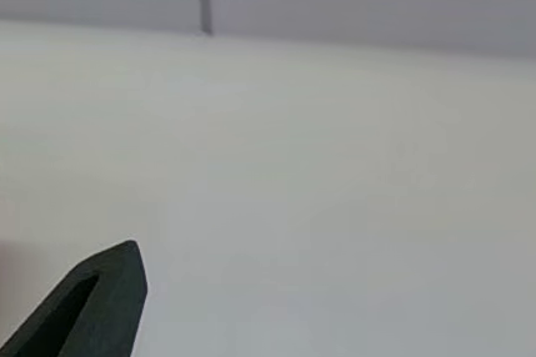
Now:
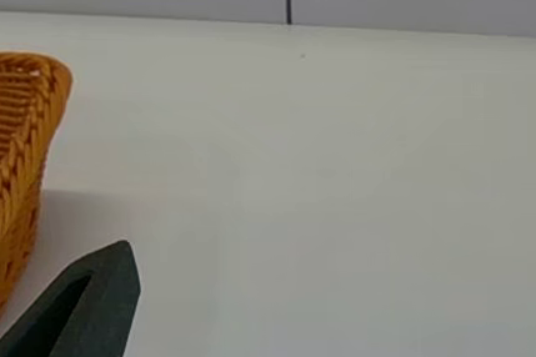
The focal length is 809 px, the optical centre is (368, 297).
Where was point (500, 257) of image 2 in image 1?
[405, 313]
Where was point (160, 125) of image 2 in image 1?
[77, 161]
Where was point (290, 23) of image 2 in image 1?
[202, 31]
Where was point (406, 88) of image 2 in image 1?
[322, 114]
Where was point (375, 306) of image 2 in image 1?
out of view
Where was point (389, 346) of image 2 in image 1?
out of view
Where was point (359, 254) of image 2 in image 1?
[273, 312]
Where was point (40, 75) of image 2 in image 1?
out of view
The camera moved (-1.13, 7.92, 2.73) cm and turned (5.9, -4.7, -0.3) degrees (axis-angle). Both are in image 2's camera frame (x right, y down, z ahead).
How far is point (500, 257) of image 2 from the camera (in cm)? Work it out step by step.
In image 1: (405, 313)
Lens distortion: small
With the camera's turn undone = (405, 313) rotated by (-5.9, 4.7, 0.3) degrees = (472, 398)
Disparity in y = 398 - 257 = 141 px
Pixels from centre = 398 - 297 = 101 px
Depth = (focal length * move down - pixels from centre * move ahead) / disparity = (809 * 7.92 - 101 * 2.73) / 141 = (6407.28 - 275.73) / 141 = 6131.55 / 141 = 43.5 cm
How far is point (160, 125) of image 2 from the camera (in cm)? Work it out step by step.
In image 1: (77, 161)
Lens distortion: small
With the camera's turn undone = (77, 161) rotated by (-5.9, 4.7, 0.3) degrees = (153, 247)
Disparity in y = 247 - 125 = 122 px
Pixels from centre = 247 - 297 = -50 px
Depth = (focal length * move down - pixels from centre * move ahead) / disparity = (809 * 7.92 - (-50) * 2.73) / 122 = (6407.28 - (-136.5)) / 122 = 6543.78 / 122 = 53.6 cm
